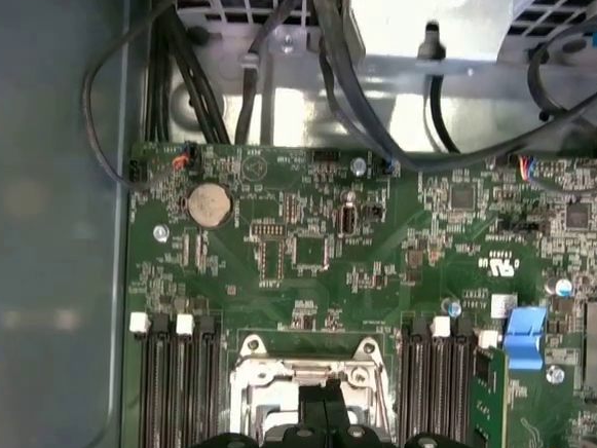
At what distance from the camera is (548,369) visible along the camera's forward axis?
0.197m

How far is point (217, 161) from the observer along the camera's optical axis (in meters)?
0.199

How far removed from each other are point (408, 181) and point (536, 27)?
98 millimetres

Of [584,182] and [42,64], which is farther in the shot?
[584,182]

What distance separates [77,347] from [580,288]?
23.1 centimetres

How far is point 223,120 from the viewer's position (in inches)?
8.50

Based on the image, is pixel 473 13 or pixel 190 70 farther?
pixel 190 70

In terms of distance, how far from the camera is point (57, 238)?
0.471ft

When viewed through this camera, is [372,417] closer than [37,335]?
No

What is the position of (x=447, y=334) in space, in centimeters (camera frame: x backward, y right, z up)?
(-18.0, 6.6, -4.9)

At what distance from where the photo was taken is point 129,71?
0.197m

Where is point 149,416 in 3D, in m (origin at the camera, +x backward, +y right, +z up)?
(-0.190, -0.071, -0.092)

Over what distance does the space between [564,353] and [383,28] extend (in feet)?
0.589

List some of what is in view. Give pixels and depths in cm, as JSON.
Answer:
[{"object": "blue connector", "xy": [525, 336], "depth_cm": 19.4}]

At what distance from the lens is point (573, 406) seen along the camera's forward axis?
19.7 cm

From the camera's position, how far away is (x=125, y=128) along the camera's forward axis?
0.194 m

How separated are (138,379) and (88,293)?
0.053m

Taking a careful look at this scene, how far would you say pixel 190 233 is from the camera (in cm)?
19.7
